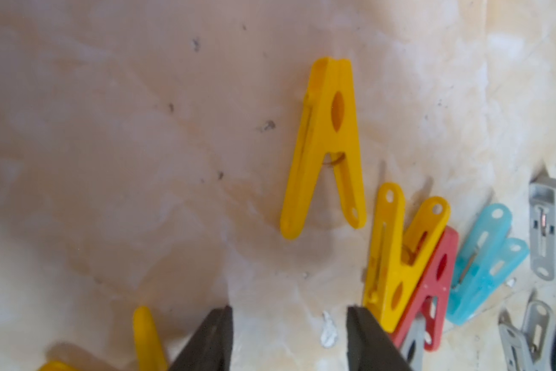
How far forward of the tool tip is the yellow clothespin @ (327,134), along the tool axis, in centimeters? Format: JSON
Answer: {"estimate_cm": 2.3}
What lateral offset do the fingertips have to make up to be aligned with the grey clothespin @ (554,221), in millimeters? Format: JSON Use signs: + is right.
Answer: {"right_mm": 139}
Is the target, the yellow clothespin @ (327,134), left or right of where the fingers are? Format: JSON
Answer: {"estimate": "right"}
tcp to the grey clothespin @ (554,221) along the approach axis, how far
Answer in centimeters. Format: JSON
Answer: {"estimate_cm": 5.7}
